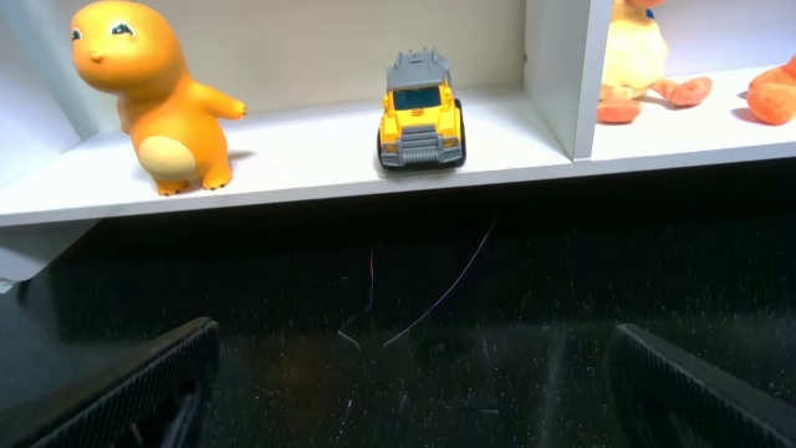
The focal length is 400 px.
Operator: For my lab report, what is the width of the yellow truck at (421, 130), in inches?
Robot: 2.1
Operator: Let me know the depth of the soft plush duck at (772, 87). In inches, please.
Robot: 10.4
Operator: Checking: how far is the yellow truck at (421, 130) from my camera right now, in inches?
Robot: 10.4
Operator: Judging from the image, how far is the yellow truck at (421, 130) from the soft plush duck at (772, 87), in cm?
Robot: 23.4
